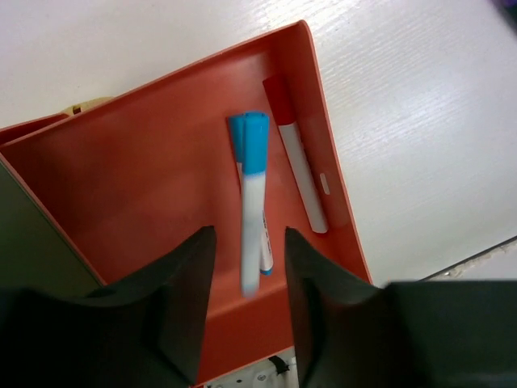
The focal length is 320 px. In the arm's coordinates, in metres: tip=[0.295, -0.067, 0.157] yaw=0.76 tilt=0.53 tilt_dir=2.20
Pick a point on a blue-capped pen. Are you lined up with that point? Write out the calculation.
Blue-capped pen: at (253, 210)
Going straight down, the gripper lands at: (246, 221)
Offset right in the picture ≈ 0.004 m
Offset up in the picture ≈ 0.006 m
Picture right, in the arm's axes = (cos(yaw), sin(yaw)) = (cos(0.76), sin(0.76)) = (0.725, 0.689)
Picture up, in the arm's axes = (-sin(yaw), cos(yaw)) = (-0.689, 0.725)
Move = offset right · picture right + offset up · picture up = 0.004 · (0.725, 0.689) + 0.006 · (-0.689, 0.725) = (-0.001, 0.007) m
Goal = tip + move = (0.295, -0.067) + (-0.001, 0.007) = (0.294, -0.060) m
Length of the move = √((-0.001)² + 0.007²) = 0.007 m
Lined up (within 0.02 m)? 0.007 < 0.02, so yes
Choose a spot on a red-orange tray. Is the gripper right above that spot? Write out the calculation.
Red-orange tray: at (161, 170)
Going straight down, the gripper lands at: (246, 221)
Offset right in the picture ≈ -0.053 m
Offset up in the picture ≈ 0.013 m
Picture right, in the arm's axes = (cos(yaw), sin(yaw)) = (cos(0.76), sin(0.76)) = (0.725, 0.689)
Picture up, in the arm's axes = (-sin(yaw), cos(yaw)) = (-0.689, 0.725)
Move = offset right · picture right + offset up · picture up = -0.053 · (0.725, 0.689) + 0.013 · (-0.689, 0.725) = (-0.047, -0.027) m
Goal = tip + move = (0.295, -0.067) + (-0.047, -0.027) = (0.248, -0.094) m
Length of the move = √((-0.047)² + (-0.027)²) = 0.054 m
Lined up (within 0.02 m)? 0.054 ≥ 0.02, so no
